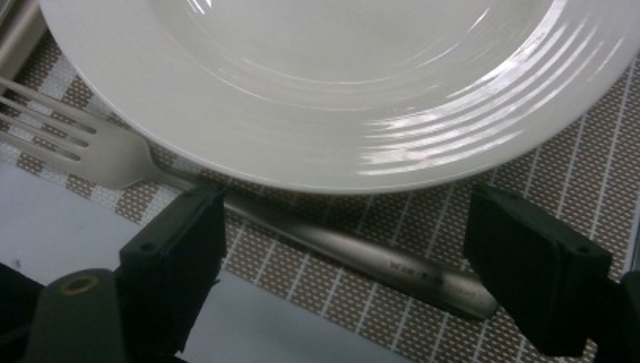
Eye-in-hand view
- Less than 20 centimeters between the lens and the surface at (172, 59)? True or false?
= True
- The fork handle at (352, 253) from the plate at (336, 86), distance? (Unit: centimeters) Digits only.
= 5.9
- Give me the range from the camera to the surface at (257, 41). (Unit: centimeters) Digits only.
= 12.9
